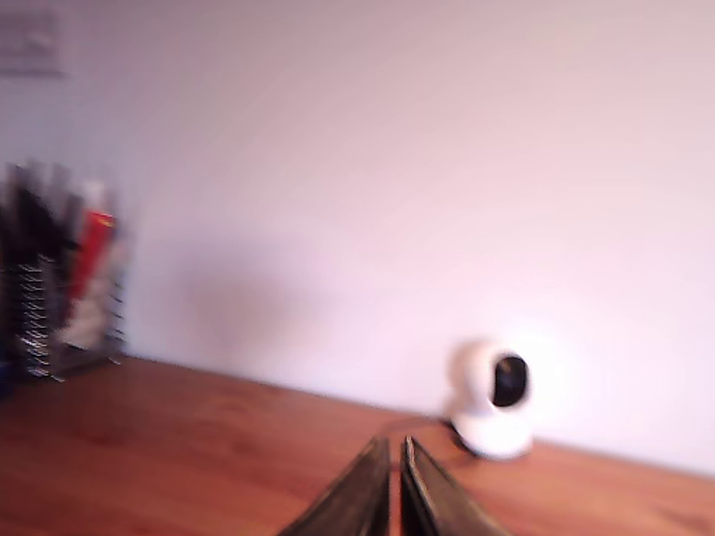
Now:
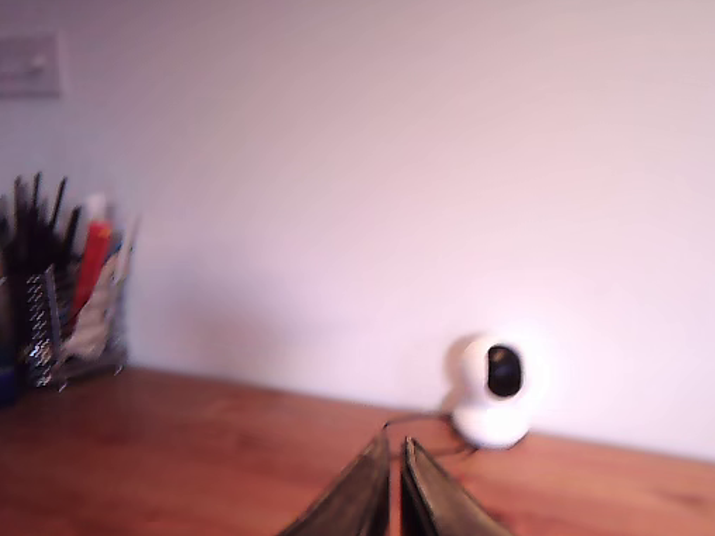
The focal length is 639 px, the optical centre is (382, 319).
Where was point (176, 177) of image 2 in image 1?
[177, 167]
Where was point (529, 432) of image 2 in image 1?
[532, 443]
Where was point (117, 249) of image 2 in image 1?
[117, 237]
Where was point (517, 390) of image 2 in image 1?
[520, 398]
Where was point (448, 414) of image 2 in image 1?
[450, 420]
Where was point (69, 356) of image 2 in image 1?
[65, 347]
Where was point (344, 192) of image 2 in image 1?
[349, 189]
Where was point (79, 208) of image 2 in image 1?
[78, 195]
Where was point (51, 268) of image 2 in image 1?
[48, 256]
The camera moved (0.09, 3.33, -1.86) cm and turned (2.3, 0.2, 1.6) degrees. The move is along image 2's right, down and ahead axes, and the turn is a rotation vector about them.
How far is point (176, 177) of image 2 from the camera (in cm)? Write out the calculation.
Match in image 1: (177, 167)
Lens distortion: small
Corrected for the turn = (177, 167) rotated by (-2.3, -0.2, -1.6) degrees = (173, 199)
Disparity in y = 199 - 177 = 22 px
Pixels from centre = 199 - 319 = -120 px
Depth = (focal length * move down - pixels from centre * move ahead) / disparity = (639 * 3.33 - (-120) * (-1.86)) / 22 = (2127.87 - 223.2) / 22 = 1904.67 / 22 = 86.6 cm
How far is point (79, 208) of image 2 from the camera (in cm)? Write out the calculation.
Match in image 1: (78, 195)
Lens distortion: small
Corrected for the turn = (78, 195) rotated by (-2.3, -0.2, -1.6) degrees = (74, 230)
Disparity in y = 230 - 208 = 22 px
Pixels from centre = 230 - 319 = -89 px
Depth = (focal length * move down - pixels from centre * move ahead) / disparity = (639 * 3.33 - (-89) * (-1.86)) / 22 = (2127.87 - 165.54) / 22 = 1962.33 / 22 = 89.2 cm
